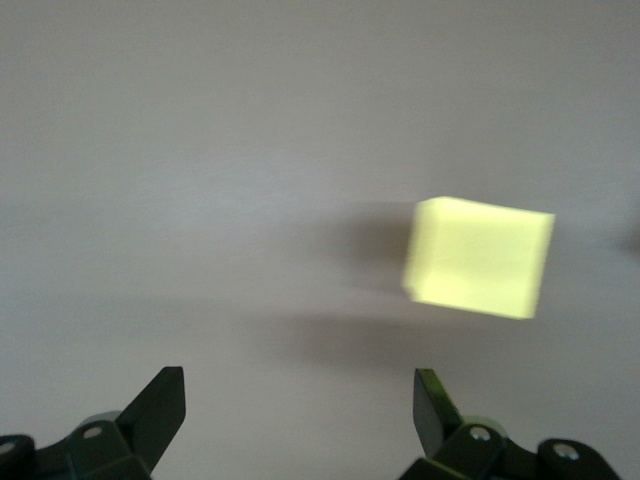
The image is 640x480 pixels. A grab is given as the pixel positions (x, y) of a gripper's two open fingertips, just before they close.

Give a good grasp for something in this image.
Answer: [[455, 313], [484, 194]]

